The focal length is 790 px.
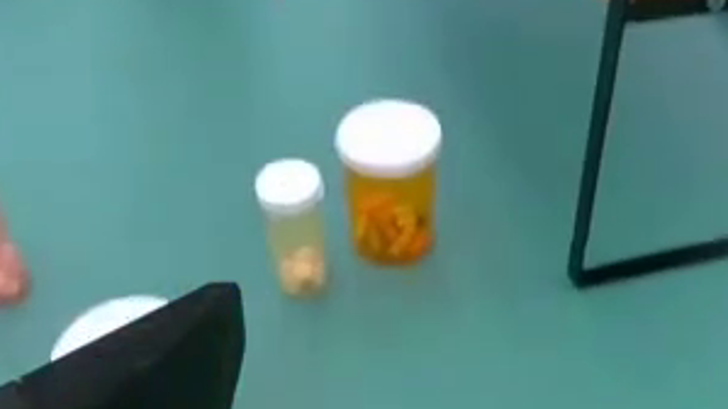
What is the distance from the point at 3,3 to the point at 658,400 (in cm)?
48.1

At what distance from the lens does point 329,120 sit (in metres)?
0.44

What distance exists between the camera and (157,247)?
1.249ft

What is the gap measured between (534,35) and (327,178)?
183 mm

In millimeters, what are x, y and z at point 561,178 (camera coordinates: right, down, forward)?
(103, -13, 401)

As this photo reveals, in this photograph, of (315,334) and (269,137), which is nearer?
(315,334)

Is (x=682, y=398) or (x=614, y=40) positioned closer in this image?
(x=614, y=40)

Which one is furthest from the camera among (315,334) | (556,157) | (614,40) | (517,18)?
(517,18)

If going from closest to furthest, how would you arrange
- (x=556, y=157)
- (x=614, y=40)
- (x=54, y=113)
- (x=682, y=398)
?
(x=614, y=40) < (x=682, y=398) < (x=556, y=157) < (x=54, y=113)

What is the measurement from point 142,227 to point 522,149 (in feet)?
0.65

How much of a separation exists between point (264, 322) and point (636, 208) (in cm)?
18.9

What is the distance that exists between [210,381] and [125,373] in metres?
0.02

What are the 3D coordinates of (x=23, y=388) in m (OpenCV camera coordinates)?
(-0.031, 0.017, 0.077)

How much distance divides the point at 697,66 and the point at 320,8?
24.9 cm

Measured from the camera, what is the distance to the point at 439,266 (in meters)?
0.36

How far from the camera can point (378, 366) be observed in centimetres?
32.7

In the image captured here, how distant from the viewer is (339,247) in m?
0.37

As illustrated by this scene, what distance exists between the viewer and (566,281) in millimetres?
352

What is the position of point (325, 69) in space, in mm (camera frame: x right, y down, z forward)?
(-22, -82, 480)

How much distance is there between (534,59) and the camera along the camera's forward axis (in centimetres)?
47.7

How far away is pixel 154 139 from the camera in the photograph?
0.44 m

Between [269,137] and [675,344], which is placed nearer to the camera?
[675,344]

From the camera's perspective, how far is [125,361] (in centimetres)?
8.2
